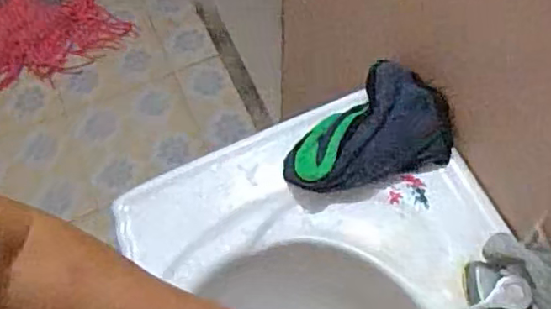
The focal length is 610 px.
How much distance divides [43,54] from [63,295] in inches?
51.46

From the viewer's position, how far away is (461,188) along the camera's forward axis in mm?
599

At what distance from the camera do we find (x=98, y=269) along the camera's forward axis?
0.46 metres

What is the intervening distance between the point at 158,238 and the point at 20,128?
107.6cm

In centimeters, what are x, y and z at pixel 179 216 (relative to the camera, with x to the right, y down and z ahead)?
(-9.5, 6.1, 60.3)

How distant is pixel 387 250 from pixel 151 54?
1.20 m

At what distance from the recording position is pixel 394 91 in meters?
0.61

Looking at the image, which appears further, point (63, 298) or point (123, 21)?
point (123, 21)

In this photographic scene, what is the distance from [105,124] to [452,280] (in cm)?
118.7

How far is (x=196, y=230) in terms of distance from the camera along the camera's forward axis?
0.60 metres

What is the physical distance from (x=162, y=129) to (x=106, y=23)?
1.126 feet

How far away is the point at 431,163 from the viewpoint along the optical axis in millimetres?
606

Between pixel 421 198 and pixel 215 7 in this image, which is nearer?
pixel 421 198

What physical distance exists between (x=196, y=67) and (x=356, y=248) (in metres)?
1.13

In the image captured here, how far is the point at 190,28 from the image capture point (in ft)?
5.45

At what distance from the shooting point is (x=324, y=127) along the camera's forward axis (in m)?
0.60

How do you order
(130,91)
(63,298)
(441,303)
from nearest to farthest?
(63,298) < (441,303) < (130,91)

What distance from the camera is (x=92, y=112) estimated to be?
5.171ft

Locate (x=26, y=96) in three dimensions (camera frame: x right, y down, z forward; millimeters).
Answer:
(-641, -151, 1556)

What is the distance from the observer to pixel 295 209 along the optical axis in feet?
1.98

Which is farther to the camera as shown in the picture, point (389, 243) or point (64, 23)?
point (64, 23)

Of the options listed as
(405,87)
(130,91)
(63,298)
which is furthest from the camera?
(130,91)

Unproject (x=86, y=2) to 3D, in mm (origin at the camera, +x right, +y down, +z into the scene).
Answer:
(-517, -415, 1659)
